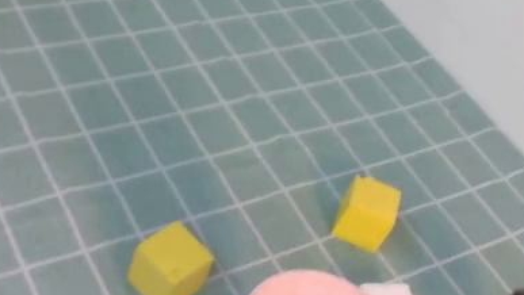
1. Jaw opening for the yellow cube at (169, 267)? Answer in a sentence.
For the yellow cube at (169, 267), the width is 4.5 cm.
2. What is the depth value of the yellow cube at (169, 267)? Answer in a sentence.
Looking through the camera, the yellow cube at (169, 267) is about 47.1 cm away.
